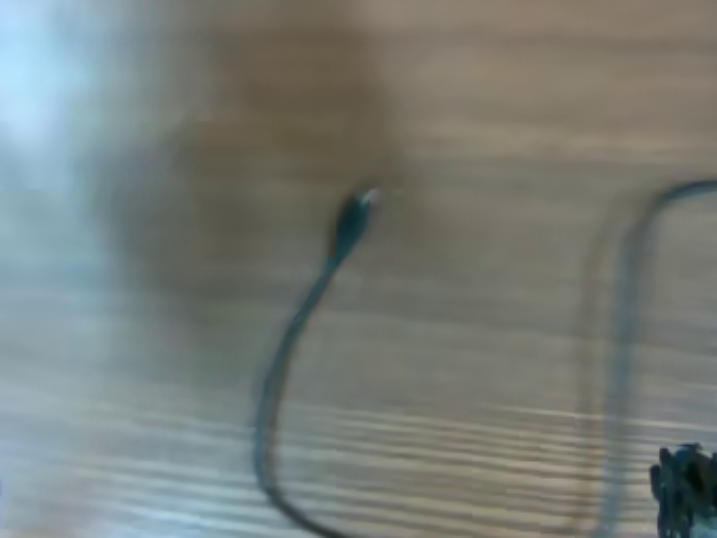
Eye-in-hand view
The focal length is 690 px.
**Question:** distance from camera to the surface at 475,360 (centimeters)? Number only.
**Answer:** 33.7

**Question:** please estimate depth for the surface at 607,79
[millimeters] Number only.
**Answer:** 320

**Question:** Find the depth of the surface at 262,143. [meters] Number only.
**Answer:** 0.346

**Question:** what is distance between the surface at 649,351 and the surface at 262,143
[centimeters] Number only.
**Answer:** 21.0

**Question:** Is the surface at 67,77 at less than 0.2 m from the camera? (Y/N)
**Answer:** N

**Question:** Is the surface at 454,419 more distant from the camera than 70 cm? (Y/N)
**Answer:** N

